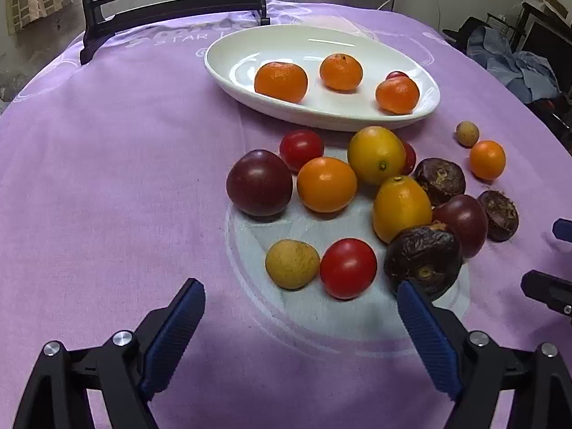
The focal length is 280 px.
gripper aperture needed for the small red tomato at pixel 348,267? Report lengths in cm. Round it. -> Roughly 3 centimetres
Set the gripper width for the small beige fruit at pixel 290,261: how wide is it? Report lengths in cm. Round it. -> Roughly 3 centimetres
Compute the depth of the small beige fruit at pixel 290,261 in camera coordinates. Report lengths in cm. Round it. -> Roughly 13 centimetres
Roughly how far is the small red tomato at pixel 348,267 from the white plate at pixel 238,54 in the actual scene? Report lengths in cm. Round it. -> Roughly 28 centimetres
